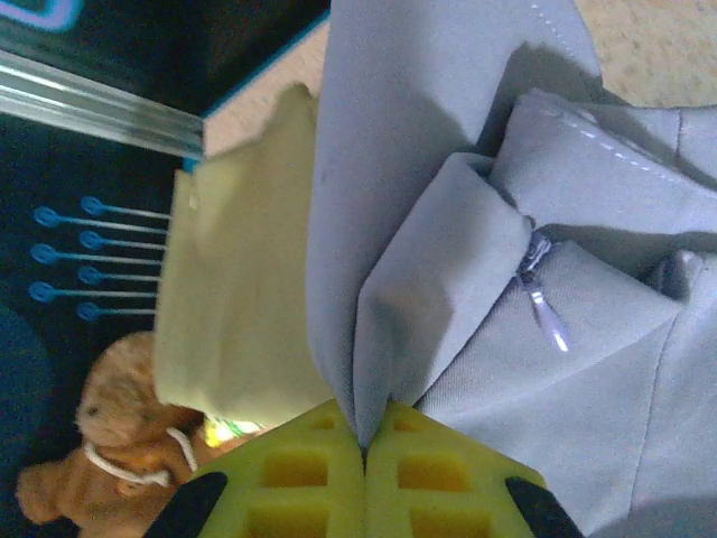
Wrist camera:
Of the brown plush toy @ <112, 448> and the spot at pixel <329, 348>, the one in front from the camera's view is the spot at pixel <329, 348>.
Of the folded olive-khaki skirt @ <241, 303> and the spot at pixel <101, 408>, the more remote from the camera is the spot at pixel <101, 408>.
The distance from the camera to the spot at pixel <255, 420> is 24.9 centimetres.
